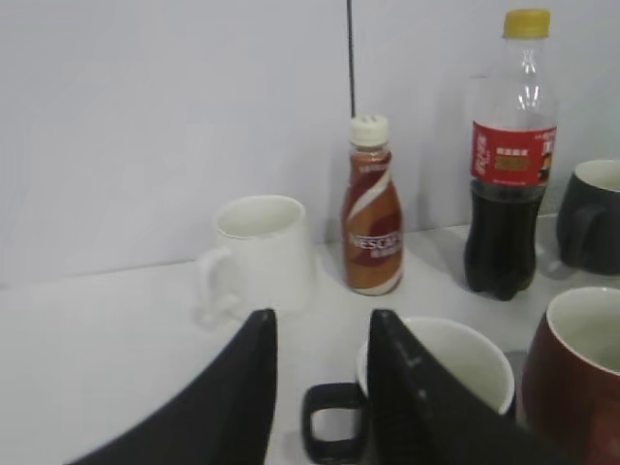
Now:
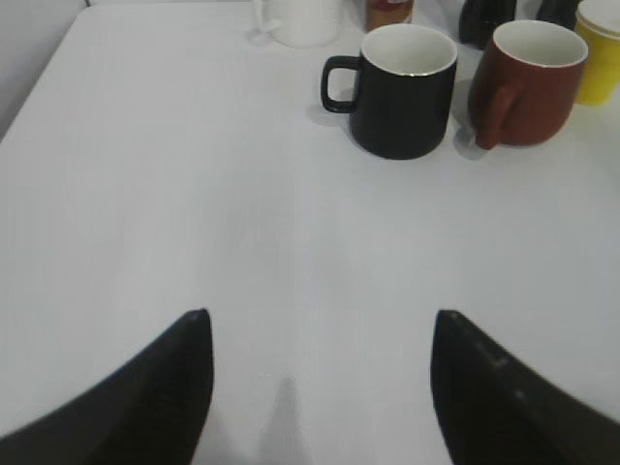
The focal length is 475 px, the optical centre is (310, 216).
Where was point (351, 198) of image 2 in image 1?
out of view
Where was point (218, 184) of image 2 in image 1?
out of view
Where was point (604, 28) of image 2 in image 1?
out of view
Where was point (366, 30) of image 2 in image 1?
[348, 285]
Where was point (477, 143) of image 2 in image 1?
out of view
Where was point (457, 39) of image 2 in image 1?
[465, 285]
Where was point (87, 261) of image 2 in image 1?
out of view
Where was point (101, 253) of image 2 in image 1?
out of view
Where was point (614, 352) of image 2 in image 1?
out of view
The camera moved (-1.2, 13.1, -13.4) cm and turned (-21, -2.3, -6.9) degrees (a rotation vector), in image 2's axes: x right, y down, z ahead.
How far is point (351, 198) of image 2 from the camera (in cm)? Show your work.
Same point in image 1: out of view, so can't triangulate
Depth by eye ≈ 39.4 cm
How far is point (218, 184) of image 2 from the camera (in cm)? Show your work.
Same point in image 1: out of view, so can't triangulate
Depth by eye ≈ 40.5 cm
